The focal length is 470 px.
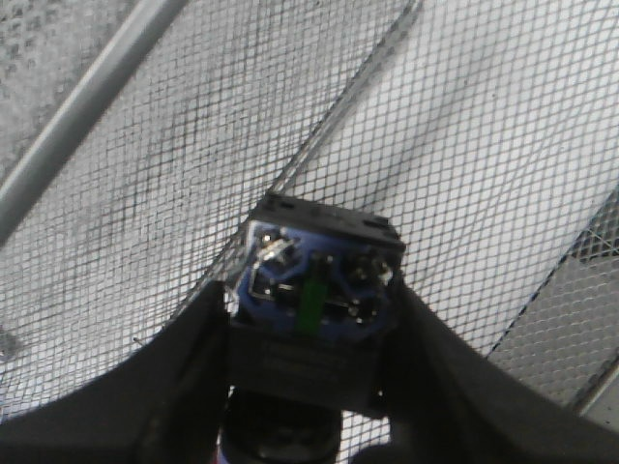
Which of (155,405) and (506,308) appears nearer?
(155,405)

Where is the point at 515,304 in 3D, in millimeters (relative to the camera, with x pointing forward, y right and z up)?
(239, 102, -47)

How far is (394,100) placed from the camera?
9.30 inches

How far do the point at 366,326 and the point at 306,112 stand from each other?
152mm

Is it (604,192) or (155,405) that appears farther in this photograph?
(604,192)

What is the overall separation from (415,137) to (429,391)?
0.168 m

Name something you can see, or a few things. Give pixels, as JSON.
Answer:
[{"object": "rack mesh", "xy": [464, 146]}]

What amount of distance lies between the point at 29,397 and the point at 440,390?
24.6 centimetres

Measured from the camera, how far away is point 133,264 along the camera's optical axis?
0.243 m

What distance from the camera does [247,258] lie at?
0.358ft

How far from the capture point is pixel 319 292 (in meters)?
0.105

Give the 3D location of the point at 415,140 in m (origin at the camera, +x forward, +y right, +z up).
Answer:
(0.236, 0.052, 0.035)

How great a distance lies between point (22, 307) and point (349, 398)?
0.210 metres

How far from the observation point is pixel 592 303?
0.245 m

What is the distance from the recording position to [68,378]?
247mm

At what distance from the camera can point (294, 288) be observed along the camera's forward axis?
0.108 metres

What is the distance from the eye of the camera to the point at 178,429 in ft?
0.247
